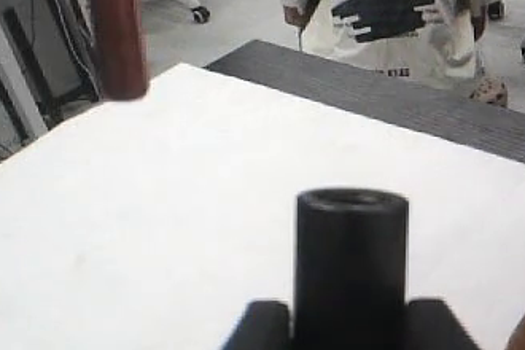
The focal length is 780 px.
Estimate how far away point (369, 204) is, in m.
0.116
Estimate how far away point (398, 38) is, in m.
1.585
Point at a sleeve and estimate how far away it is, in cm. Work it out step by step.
Position in the image: (350, 258)
Edge pixels: (292, 306), (404, 310)
Span in pixels = sqrt((404 - 292)**2 + (310 - 306)**2) = 112 px
True span ~ 1.7 cm
Depth = focal length * true span / span in pixels = 780 * 1.7 / 112 = 11.8 cm
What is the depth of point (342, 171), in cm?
57.5
